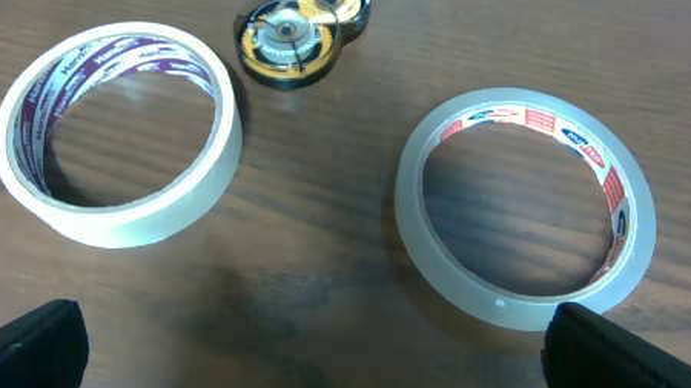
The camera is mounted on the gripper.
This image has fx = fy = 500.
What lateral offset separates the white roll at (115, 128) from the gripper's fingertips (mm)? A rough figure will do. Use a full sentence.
To line the gripper up with the white roll at (115, 128), it needs to move 82 millimetres left.
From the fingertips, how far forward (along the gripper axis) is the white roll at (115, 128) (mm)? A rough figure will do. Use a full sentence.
The forward offset of the white roll at (115, 128) from the gripper's fingertips along the gripper's axis is 123 millimetres.
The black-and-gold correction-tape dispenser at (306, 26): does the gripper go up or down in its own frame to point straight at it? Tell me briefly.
The gripper should go up.
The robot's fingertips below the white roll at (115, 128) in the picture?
Yes.
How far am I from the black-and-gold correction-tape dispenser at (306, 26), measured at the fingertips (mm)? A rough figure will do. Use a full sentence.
The Euclidean distance from the gripper fingertips to the black-and-gold correction-tape dispenser at (306, 26) is 154 millimetres.
